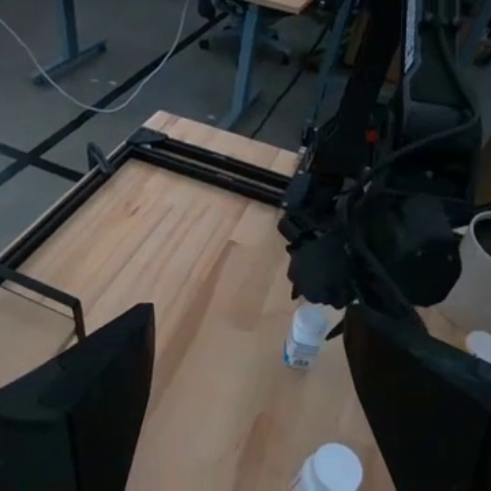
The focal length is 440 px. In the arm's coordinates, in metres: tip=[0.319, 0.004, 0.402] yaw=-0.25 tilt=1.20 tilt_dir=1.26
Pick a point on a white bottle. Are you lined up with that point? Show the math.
White bottle: pixel (310, 328)
Going straight down, the gripper lands: below the image
Gap right in the image ≈ 0.150 m
Gap up in the image ≈ 0.255 m
Image right, in the arm's axes = (cos(yaw), sin(yaw)) = (cos(-0.25), sin(-0.25)) = (0.969, -0.247)
Image up, in the arm's axes = (-sin(yaw), cos(yaw)) = (0.247, 0.969)
Move = gap right × image right + gap up × image up = 0.150 × (0.969, -0.247) + 0.255 × (0.247, 0.969) = (0.208, 0.210) m
New position = tip + move = (0.319, 0.004) + (0.208, 0.210) = (0.527, 0.214) m
Distance to move = √(0.208² + 0.210²) = 0.296 m
Lined up (within 0.02 m)? 0.296 ≥ 0.02, so no
